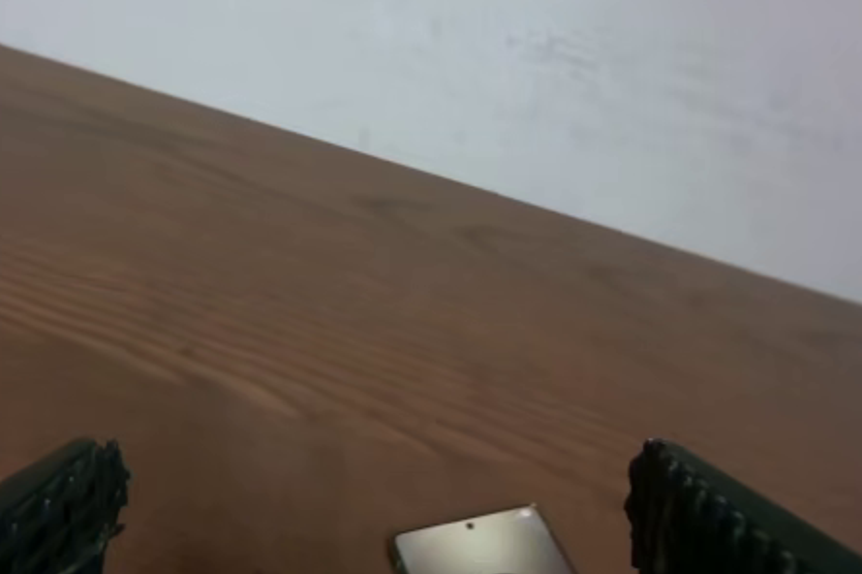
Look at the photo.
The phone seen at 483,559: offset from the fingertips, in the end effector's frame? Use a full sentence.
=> Using the gripper's own axes, the move from the fingertips to the phone seen at 483,559 is 45 mm right, 160 mm down and 110 mm forward.
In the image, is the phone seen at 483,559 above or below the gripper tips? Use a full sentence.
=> In the image, the phone seen at 483,559 is below the gripper tips.
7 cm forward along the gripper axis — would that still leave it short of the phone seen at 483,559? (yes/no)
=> yes
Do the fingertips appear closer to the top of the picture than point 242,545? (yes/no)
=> Yes.
